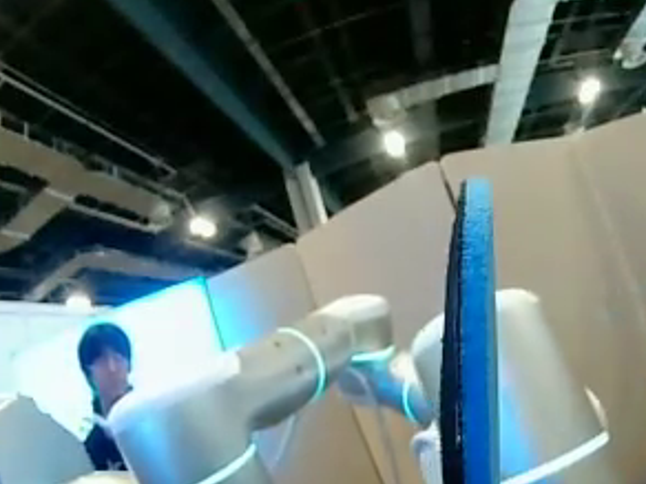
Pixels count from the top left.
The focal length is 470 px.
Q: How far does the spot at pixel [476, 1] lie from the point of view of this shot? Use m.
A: about 4.760 m
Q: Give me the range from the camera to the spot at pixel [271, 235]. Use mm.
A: about 7375 mm
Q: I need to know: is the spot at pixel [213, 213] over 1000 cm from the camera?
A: no
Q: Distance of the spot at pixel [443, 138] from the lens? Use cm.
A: about 664.3 cm
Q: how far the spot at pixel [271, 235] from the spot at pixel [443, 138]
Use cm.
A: about 298.5 cm
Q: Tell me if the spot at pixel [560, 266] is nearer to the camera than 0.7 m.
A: no
